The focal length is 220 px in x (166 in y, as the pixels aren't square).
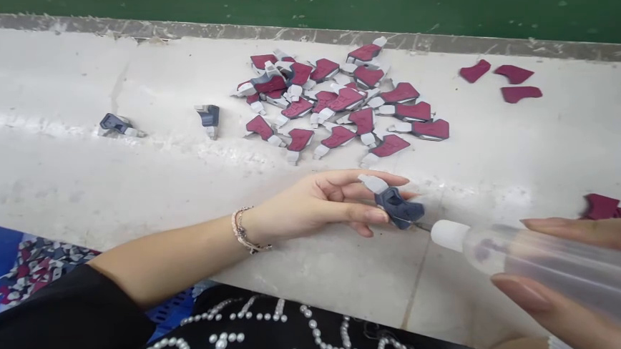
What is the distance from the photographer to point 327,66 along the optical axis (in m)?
0.248

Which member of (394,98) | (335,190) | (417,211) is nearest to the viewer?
(417,211)

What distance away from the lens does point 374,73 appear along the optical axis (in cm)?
24.7

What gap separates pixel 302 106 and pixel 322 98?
0.026 m

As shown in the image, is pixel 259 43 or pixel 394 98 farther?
pixel 259 43

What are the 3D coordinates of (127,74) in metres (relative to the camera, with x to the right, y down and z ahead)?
(-0.266, -0.191, 0.279)

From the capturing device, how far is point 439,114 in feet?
0.856

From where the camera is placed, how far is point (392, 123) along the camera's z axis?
26.1cm

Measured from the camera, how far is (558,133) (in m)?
0.257

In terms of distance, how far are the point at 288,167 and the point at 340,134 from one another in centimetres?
8.0

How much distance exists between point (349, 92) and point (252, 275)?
11.58 inches

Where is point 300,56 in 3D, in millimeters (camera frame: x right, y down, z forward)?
(-12, -202, 267)

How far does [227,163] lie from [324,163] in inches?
4.83

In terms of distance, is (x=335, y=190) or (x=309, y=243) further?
(x=309, y=243)

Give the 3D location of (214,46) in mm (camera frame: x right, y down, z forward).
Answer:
(-133, -235, 273)

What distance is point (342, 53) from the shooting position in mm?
264

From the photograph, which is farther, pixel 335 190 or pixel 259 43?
pixel 259 43

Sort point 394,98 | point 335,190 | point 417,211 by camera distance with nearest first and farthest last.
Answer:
point 417,211 → point 335,190 → point 394,98

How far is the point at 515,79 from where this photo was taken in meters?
0.256

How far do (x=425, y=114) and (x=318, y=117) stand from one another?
0.114 m

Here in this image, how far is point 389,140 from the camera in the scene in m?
0.249

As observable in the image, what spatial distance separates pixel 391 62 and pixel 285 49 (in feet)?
0.450

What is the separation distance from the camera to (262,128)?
258 mm
